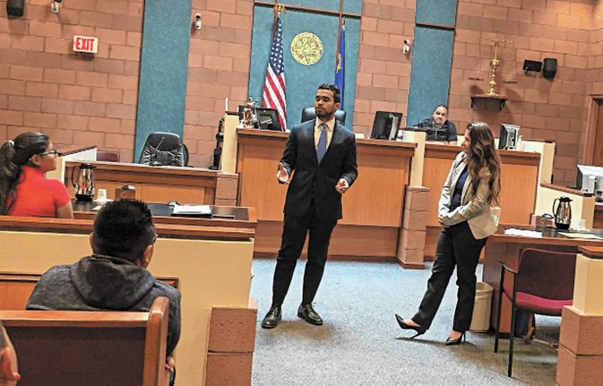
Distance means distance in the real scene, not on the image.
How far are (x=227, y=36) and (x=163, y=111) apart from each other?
1.26m

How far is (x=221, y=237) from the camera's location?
3.05 m

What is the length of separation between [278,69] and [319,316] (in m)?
5.03

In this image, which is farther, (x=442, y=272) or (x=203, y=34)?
(x=203, y=34)

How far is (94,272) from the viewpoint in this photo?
2008 millimetres

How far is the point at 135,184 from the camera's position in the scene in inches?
245

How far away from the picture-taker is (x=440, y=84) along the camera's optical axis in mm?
9953

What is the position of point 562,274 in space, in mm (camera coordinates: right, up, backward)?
(1411, -439, -3926)

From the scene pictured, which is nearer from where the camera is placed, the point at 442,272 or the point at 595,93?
the point at 442,272

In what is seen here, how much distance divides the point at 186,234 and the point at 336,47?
697 centimetres

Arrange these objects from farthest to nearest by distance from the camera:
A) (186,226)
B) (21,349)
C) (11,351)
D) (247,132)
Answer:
(247,132), (186,226), (21,349), (11,351)

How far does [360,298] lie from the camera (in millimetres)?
5570

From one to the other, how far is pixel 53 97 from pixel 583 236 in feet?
22.0

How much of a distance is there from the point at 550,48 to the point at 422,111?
2098mm

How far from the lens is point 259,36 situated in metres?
9.40

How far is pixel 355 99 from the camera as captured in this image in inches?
382

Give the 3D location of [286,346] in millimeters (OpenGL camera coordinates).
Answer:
(-88, -901, -4258)

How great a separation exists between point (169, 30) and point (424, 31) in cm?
343

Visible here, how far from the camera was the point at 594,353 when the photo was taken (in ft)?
11.3

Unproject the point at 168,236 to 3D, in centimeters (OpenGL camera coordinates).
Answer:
(-55, -18, -302)

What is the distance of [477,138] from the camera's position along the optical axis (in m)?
4.27

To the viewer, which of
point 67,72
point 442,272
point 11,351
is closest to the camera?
point 11,351
